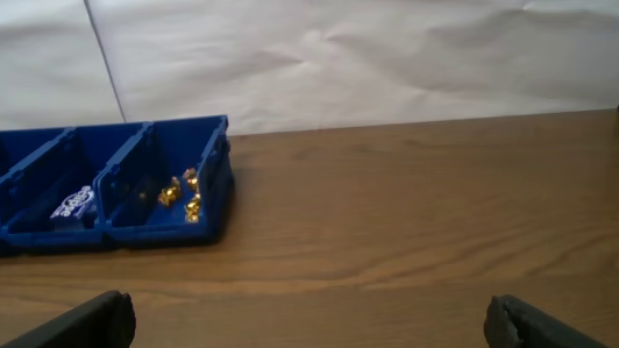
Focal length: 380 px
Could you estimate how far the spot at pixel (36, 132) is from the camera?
478 millimetres.
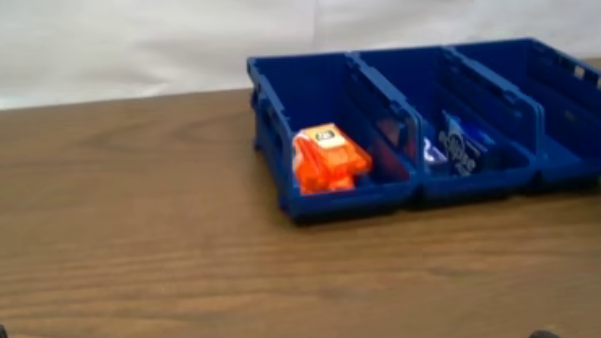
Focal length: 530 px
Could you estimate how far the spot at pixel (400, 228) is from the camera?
407 millimetres.
